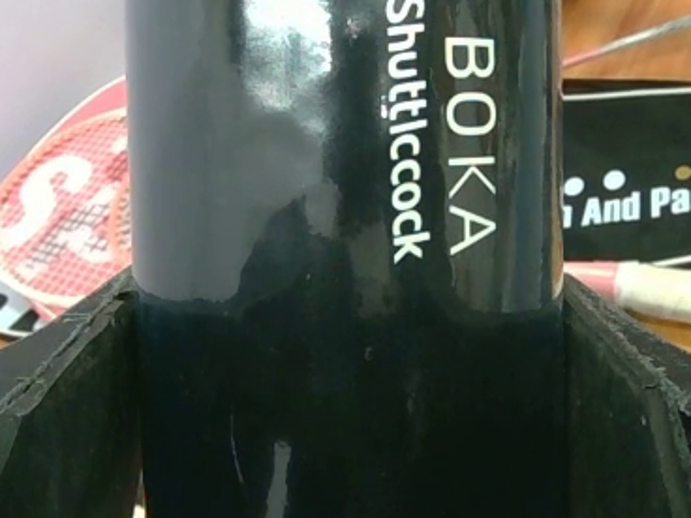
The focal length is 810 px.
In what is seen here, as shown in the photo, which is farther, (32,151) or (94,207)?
(32,151)

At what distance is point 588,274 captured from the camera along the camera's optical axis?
41.9 centimetres

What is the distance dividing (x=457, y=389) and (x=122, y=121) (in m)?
0.631

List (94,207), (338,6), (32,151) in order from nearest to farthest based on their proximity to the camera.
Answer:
(338,6) < (94,207) < (32,151)

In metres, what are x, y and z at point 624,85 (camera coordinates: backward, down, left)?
(-0.524, -0.115, -0.184)

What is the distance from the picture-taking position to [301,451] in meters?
0.102

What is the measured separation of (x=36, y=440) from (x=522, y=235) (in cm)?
6.3

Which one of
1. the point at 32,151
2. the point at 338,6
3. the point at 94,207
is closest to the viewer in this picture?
the point at 338,6

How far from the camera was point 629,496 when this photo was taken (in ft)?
0.346

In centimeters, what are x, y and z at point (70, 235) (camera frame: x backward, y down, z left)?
(-61.0, -1.8, 20.5)

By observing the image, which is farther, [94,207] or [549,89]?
[94,207]

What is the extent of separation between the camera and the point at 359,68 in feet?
0.314

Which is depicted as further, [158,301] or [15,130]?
[15,130]

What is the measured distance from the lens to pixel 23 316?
59.9 centimetres

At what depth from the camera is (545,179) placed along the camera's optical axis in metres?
0.109

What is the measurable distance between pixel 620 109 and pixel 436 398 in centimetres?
43.7

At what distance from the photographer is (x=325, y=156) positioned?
97 mm

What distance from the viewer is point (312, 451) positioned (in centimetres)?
10.2

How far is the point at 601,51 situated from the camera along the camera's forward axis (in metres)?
0.547

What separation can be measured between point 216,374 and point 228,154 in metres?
0.028

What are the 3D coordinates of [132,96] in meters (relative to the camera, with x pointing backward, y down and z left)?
(-0.111, -0.023, 0.029)

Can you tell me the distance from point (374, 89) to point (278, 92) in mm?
12

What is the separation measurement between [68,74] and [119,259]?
10.60 inches
